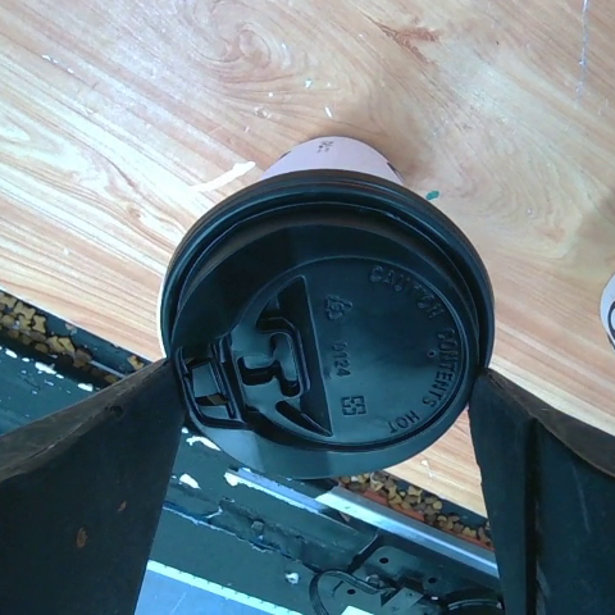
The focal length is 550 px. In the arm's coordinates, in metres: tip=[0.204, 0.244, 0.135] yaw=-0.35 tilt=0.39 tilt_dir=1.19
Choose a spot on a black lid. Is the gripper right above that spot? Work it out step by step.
Black lid: at (327, 323)
Going straight down, the gripper lands at: (324, 370)
Gap right in the picture ≈ 0.002 m
Gap up in the picture ≈ 0.022 m
Picture right, in the arm's axes = (cos(yaw), sin(yaw)) = (cos(-0.35), sin(-0.35)) = (0.939, -0.343)
Picture up, in the arm's axes = (-sin(yaw), cos(yaw)) = (0.343, 0.939)
Move = gap right · picture right + gap up · picture up = 0.002 · (0.939, -0.343) + 0.022 · (0.343, 0.939) = (0.009, 0.020) m
Target = tip + move = (0.204, 0.244) + (0.009, 0.020) = (0.213, 0.264) m
Distance to move = √(0.009² + 0.020²) = 0.022 m
Lined up (within 0.02 m)? 0.022 ≥ 0.02, so no
